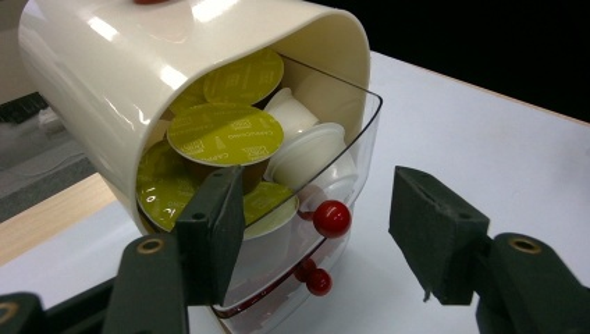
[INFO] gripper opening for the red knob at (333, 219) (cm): 1.6
